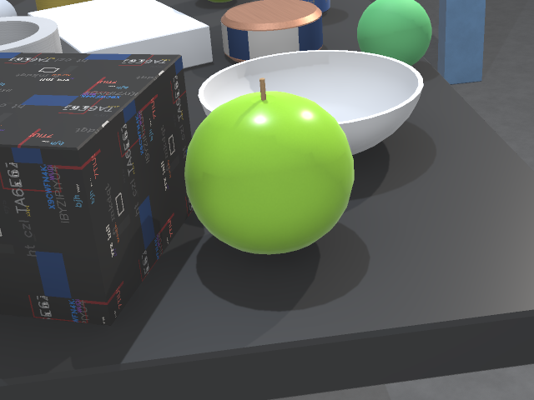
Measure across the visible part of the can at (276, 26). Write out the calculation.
Actual size ≈ 8.3 cm
Opposite edges: (222, 35), (321, 20)
Size in the image = √((321 - 222)² + (35 - 20)²) = 100 px
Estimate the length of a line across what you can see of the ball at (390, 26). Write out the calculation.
Actual size ≈ 5.4 cm
Opposite edges: (360, 18), (430, 38)
Size in the image = √((430 - 360)² + (38 - 18)²) = 73 px
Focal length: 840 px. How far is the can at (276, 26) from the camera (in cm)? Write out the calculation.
Distance = focal length × actual size / size in the image = 840 × 8.3 / 100 = 69.7 cm
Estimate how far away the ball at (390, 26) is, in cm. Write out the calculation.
Distance = focal length × actual size / size in the image = 840 × 5.4 / 73 = 62.1 cm
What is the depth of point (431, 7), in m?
4.237
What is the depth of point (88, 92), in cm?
39.5
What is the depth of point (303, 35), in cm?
68.0
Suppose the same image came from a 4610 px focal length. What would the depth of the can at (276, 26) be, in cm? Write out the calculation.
Distance = focal length × actual size / size in the image = 4610 × 8.3 / 100 = 382.6 cm
